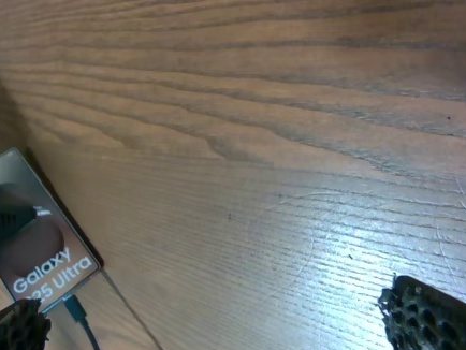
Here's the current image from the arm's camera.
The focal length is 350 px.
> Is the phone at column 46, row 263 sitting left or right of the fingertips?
left
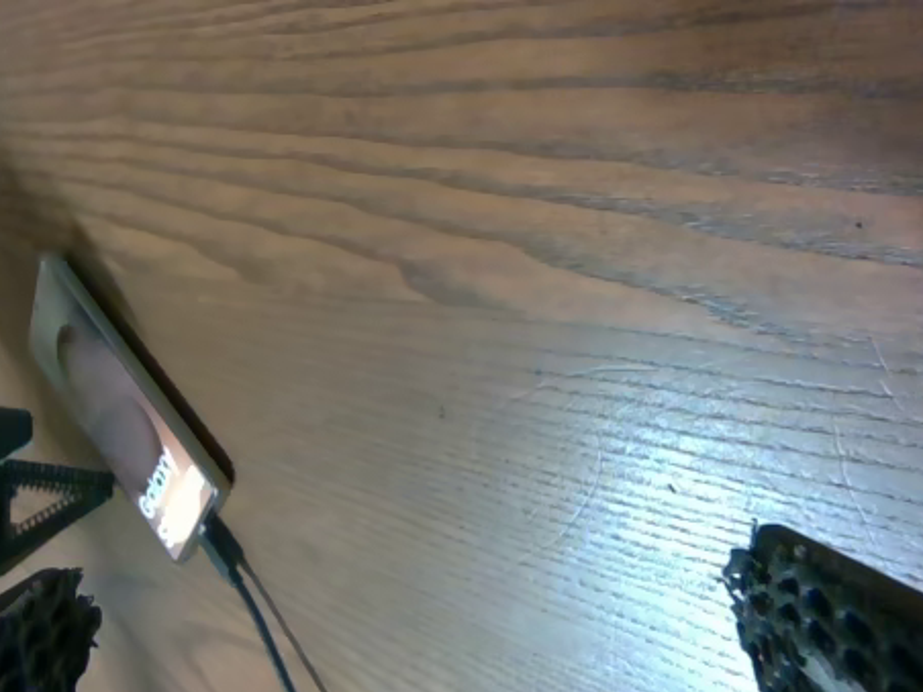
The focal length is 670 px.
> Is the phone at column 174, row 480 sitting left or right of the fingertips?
left
